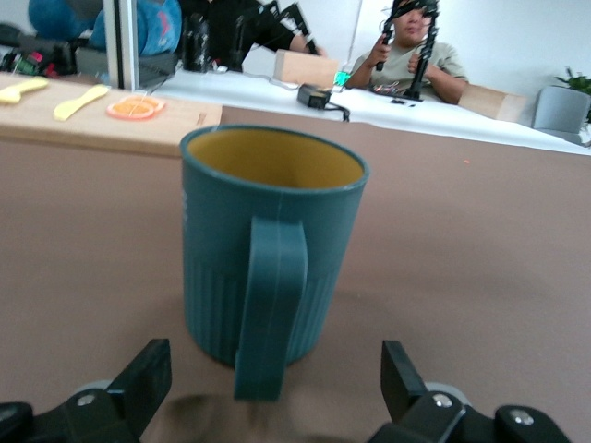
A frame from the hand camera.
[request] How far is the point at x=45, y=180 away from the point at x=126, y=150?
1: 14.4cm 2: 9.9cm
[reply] 2
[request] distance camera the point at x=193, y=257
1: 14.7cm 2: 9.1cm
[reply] 1
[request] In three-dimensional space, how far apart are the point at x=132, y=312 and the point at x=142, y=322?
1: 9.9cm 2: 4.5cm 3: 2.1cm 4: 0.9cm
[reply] 4
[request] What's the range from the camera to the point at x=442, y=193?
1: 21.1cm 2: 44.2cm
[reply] 2
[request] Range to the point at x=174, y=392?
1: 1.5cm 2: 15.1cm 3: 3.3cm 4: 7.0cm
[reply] 2
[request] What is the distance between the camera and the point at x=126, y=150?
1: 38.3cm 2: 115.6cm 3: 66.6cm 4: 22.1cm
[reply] 1
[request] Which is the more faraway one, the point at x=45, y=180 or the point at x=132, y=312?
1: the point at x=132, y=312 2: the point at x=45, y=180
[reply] 2
